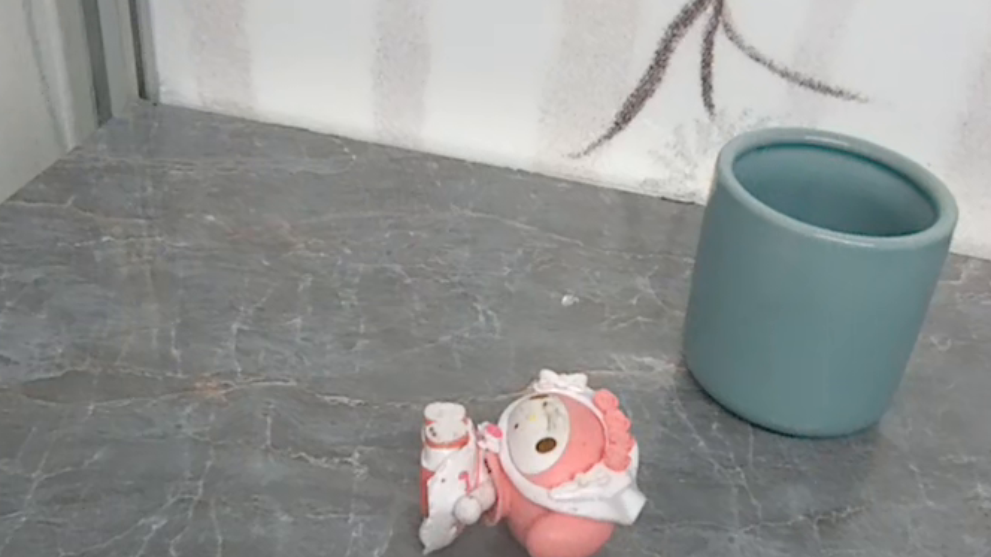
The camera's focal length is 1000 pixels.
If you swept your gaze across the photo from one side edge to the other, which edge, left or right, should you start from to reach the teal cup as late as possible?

Left

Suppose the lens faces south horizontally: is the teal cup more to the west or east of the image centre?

West

